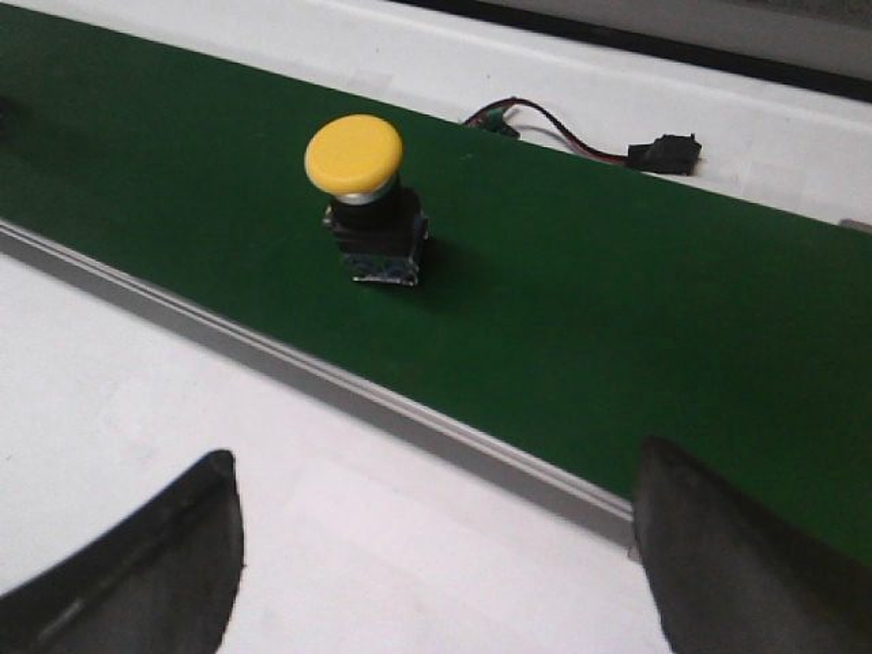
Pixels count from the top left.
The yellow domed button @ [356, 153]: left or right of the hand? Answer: Left.
